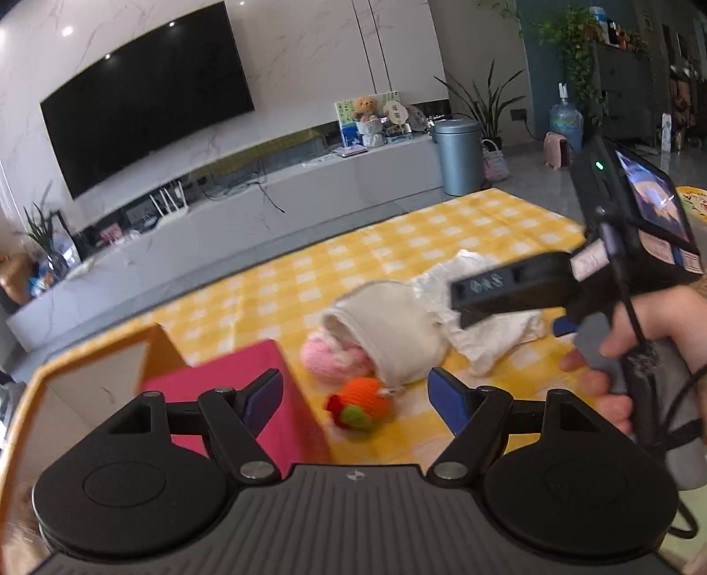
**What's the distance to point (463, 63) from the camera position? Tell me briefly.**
About 161.4 cm from the camera.

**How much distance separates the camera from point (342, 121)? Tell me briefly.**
163.5 cm or so.

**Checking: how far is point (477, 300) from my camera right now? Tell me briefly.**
Depth: 17.2 cm.

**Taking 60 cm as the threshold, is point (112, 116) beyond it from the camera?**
Yep.

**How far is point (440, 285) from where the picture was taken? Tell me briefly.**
29.8 cm from the camera.

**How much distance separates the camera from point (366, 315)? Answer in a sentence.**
That's 27.4 cm.

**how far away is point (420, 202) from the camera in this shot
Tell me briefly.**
162.3 cm from the camera.

